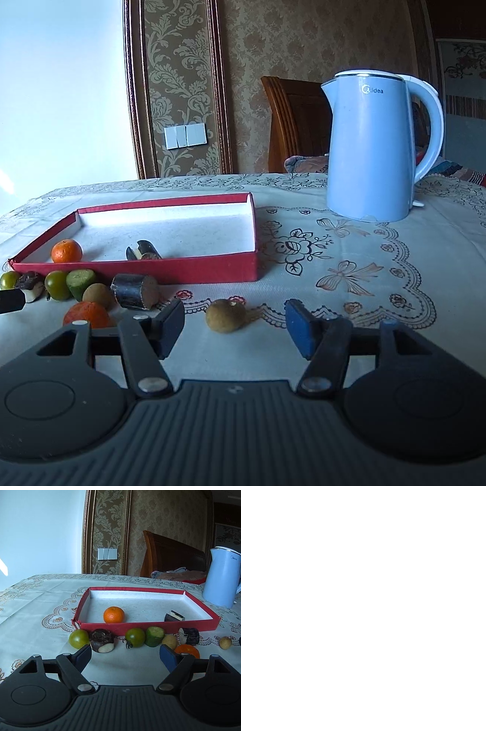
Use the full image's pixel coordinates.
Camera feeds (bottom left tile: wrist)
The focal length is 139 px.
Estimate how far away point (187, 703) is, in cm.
4.6
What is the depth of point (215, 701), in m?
0.042
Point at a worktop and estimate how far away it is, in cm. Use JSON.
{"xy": [34, 605], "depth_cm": 34.2}
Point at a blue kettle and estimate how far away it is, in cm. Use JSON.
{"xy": [224, 577], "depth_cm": 41.7}
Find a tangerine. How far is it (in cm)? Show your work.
Position in the image: (114, 614)
Endpoints: (103, 614), (124, 614)
Apparent span = 124 − 103 = 21 px
Real span ≈ 4.3 cm
Depth = focal length × real span ÷ apparent span = 139 × 4.3 ÷ 21 = 28.5 cm
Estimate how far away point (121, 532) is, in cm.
100.2
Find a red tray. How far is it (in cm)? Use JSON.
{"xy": [146, 626], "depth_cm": 24.6}
